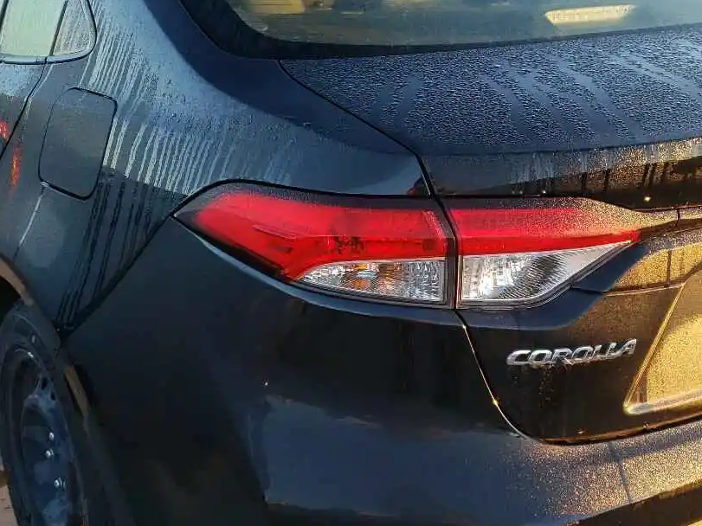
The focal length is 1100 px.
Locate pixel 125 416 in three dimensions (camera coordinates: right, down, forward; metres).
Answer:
(-0.38, 0.26, 1.86)

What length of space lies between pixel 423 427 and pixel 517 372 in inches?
6.2

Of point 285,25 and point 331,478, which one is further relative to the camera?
point 285,25

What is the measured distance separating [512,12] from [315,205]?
2.72ft

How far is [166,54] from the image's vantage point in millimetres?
1905

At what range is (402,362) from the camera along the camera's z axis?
1.57 metres

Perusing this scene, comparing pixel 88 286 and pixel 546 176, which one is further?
pixel 88 286

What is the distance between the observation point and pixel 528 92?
67.8 inches

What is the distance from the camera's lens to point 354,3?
211 centimetres

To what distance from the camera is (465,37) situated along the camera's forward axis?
2024 millimetres

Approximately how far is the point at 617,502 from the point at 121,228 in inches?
36.3

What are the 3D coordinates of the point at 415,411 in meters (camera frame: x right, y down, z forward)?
(0.09, 0.22, 1.58)

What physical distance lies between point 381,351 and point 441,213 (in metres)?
0.22

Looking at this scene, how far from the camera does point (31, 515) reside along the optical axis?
2.52 m

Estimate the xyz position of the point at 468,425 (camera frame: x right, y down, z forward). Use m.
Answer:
(0.17, 0.24, 1.59)

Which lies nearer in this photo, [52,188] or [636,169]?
[636,169]

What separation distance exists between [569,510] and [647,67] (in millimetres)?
776

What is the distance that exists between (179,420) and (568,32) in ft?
3.44

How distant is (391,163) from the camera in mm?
1533

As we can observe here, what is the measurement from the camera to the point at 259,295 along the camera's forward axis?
1623 mm

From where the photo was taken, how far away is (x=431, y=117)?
5.31 ft
